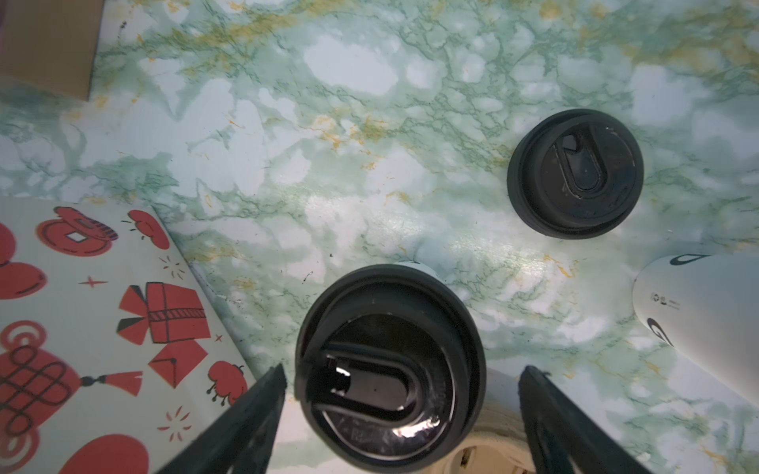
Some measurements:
fingertips → the black lid near <575, 166>:
7 in
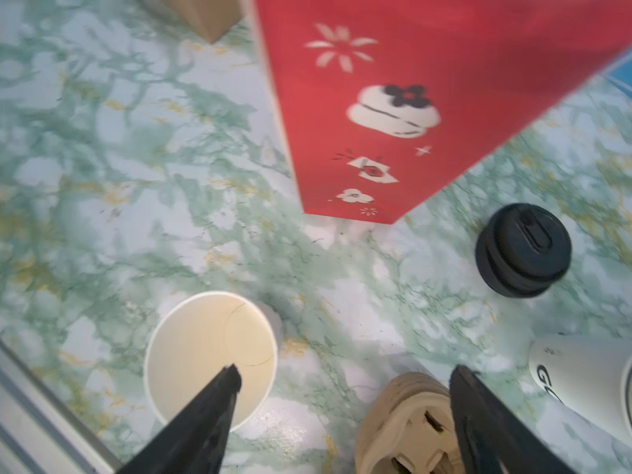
fingertips → the lid near <533, 241>:
11 in
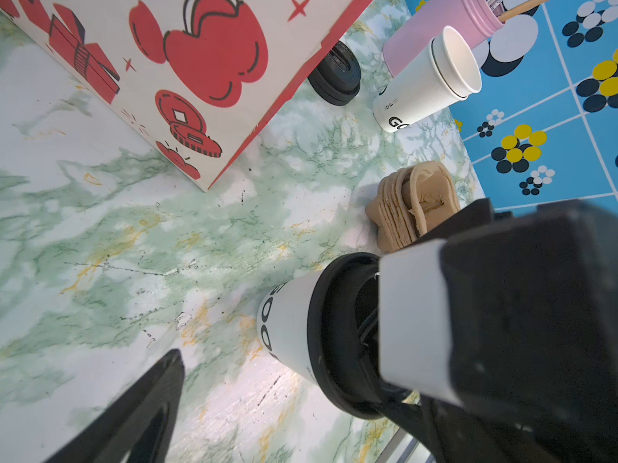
fingertips → the cup near <440, 77>:
14 in
